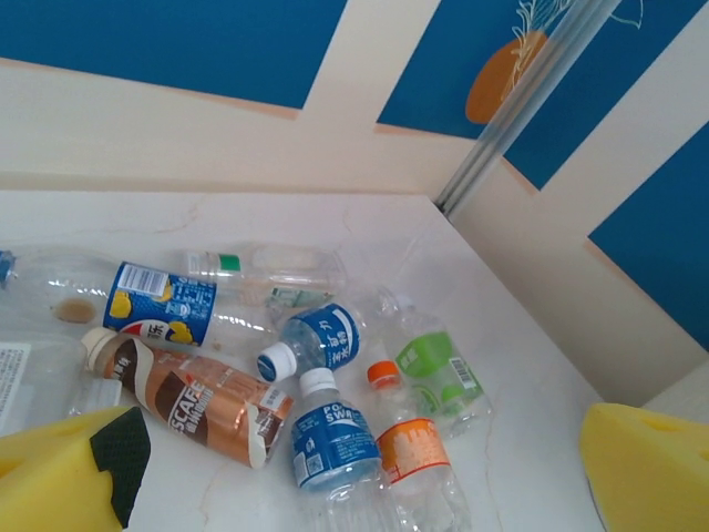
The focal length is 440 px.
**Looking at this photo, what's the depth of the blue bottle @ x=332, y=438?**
32.2 centimetres

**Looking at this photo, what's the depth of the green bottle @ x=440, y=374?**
43.1 centimetres

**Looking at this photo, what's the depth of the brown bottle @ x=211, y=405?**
30.3 centimetres

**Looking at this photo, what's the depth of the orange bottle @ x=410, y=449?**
35.2 centimetres

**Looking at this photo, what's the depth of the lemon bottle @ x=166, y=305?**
34.3 centimetres

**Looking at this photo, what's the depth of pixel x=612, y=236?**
65.9 centimetres

